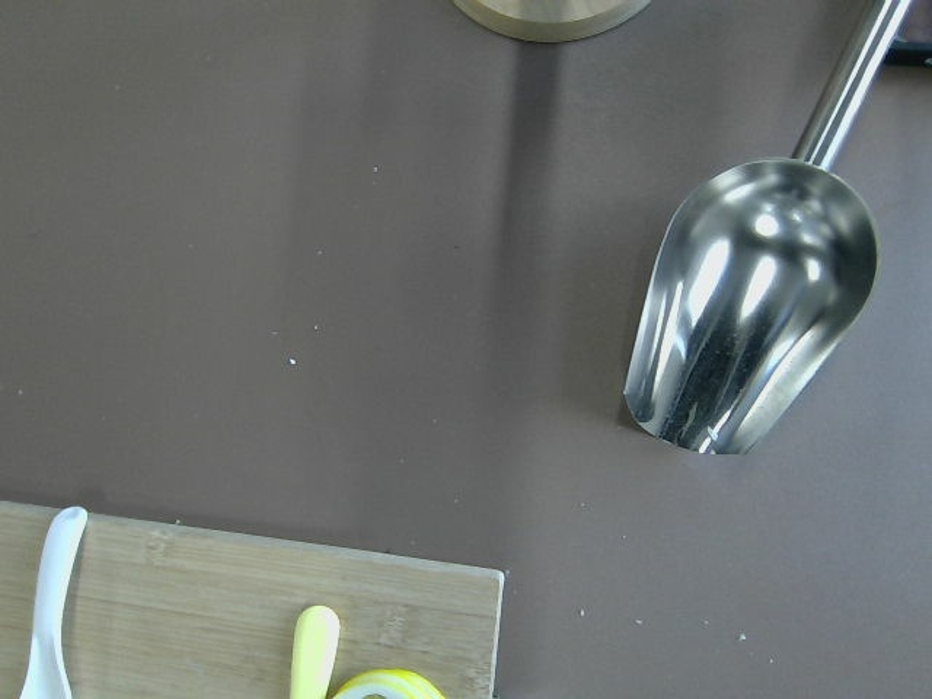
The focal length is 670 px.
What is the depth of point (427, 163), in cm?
38.1
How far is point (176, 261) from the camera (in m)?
0.392
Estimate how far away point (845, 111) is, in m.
0.311
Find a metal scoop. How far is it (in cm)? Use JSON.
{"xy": [750, 328], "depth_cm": 33.0}
